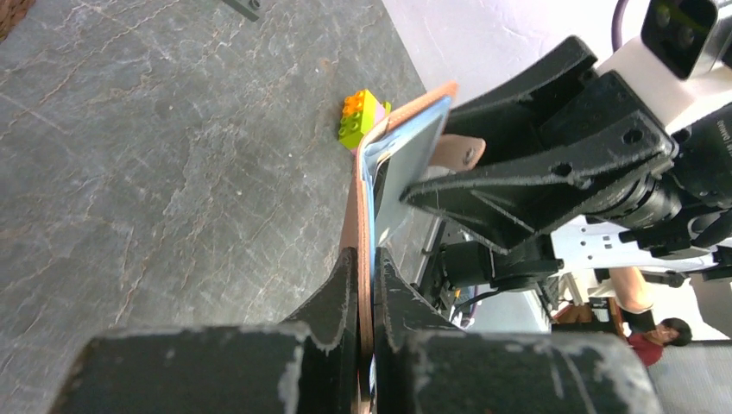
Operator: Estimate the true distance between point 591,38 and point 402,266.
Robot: 46.1 cm.
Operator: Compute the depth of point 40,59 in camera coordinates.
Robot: 20.1 cm.
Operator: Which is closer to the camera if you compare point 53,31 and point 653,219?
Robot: Point 53,31.
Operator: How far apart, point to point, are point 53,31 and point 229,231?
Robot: 15.3 cm.
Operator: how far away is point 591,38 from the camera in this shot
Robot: 56.6 cm.
